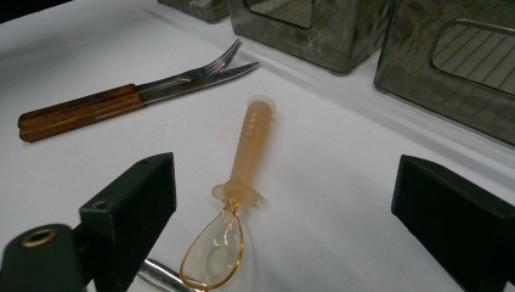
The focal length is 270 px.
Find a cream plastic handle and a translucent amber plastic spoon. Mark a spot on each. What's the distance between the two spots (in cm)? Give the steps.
Cream plastic handle: pixel (237, 189), depth ≈ 15.0 cm
Translucent amber plastic spoon: pixel (209, 264), depth ≈ 13.1 cm
Offset in the image plane ≈ 3.7 cm
Depth offset = 15.0 - 13.1 = 1.9 cm
Total distance = √(offset in the image plane² + depth offset²) = √(3.7² + 1.9²) = 4.2 cm
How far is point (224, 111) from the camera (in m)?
0.210
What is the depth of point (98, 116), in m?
0.216
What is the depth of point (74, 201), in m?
0.169
